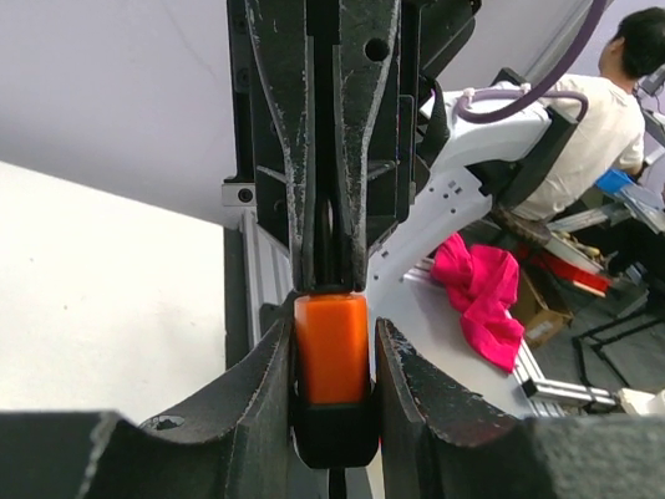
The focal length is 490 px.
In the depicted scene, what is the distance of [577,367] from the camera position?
2804 millimetres

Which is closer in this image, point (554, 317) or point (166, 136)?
point (166, 136)

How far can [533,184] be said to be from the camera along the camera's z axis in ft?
1.66

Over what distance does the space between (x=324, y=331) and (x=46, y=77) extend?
2.196 feet

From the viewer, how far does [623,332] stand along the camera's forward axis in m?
3.15

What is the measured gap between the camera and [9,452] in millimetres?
32

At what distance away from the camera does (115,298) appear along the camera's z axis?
1.861 feet

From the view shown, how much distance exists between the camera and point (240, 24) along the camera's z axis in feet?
0.60

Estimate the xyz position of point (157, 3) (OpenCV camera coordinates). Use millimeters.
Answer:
(-211, -297, 601)

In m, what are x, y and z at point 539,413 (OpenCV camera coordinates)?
(0.358, 0.284, 0.822)

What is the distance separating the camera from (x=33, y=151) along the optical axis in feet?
2.24

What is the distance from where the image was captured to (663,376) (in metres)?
3.36

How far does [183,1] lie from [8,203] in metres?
0.32

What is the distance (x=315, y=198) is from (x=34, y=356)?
0.46 metres

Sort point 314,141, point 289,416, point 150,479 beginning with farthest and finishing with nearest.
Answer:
point 314,141
point 289,416
point 150,479

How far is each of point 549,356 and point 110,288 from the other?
2.69m

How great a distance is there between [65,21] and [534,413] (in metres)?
0.89

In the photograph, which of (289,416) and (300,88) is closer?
(289,416)

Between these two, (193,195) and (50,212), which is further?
(193,195)

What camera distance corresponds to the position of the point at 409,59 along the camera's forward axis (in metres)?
0.19

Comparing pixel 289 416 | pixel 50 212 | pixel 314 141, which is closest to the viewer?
pixel 289 416

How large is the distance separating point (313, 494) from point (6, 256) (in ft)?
1.38

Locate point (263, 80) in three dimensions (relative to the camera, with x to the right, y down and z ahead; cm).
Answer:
(-2.1, -5.2, 15.2)
